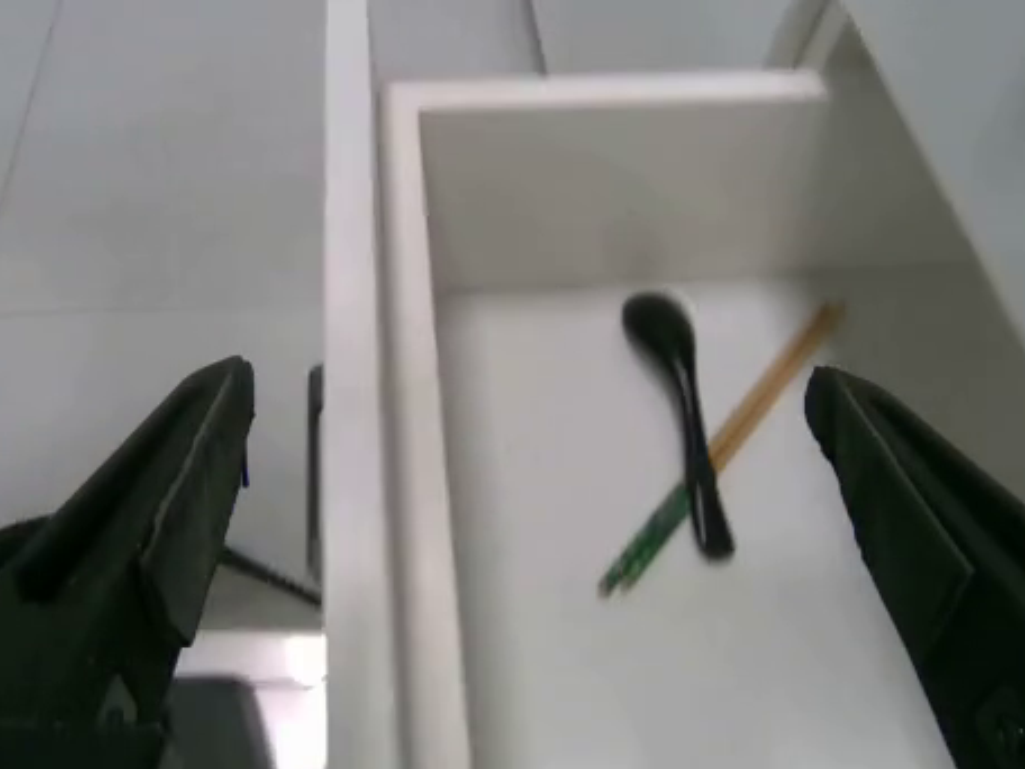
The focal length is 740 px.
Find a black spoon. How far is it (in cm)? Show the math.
Location: (655, 318)
Opposite edges: (646, 294), (733, 549)
Size in the image = √((733 − 646)² + (549 − 294)²) = 269 px
Real size ≈ 15.0 cm
Depth = focal length × real size / size in the image = 740 × 15.0 / 269 = 41.3 cm
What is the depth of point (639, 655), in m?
0.351
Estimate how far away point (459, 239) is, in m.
0.391
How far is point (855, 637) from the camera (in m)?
0.350
